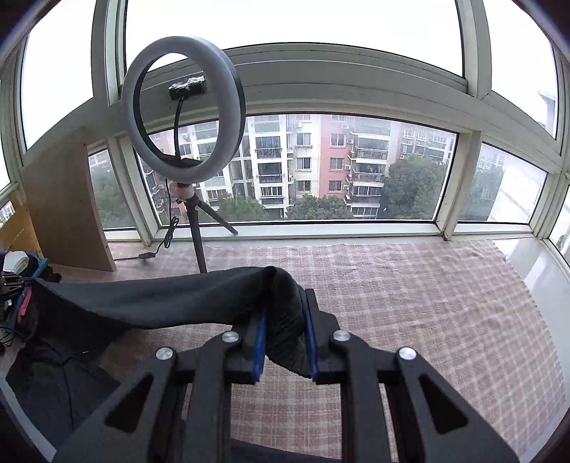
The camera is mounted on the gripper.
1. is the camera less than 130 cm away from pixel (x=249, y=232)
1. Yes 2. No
1
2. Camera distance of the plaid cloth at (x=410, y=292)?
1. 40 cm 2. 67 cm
1
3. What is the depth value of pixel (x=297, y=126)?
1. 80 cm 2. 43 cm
2
